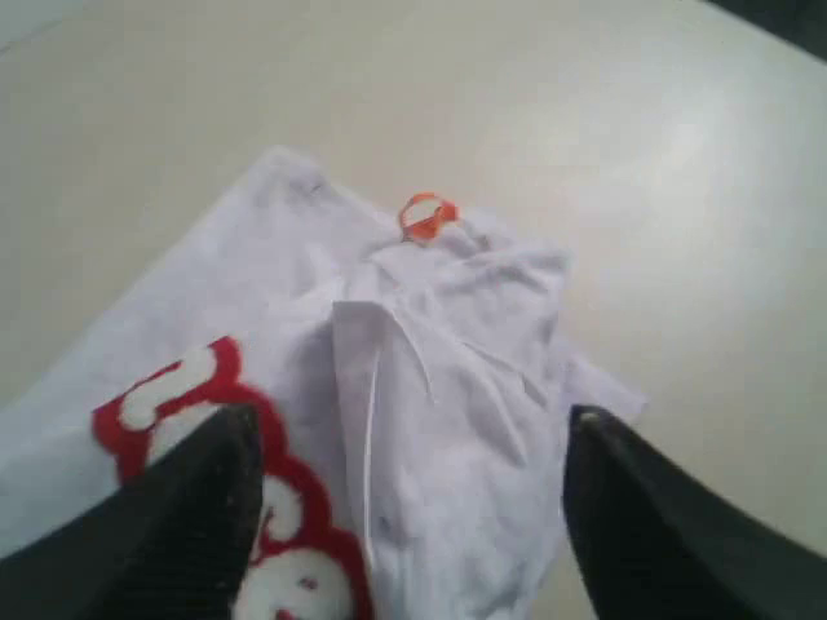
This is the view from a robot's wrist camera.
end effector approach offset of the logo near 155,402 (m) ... 0.152
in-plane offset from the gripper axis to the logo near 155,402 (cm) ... 11.8 left, 8.2 down
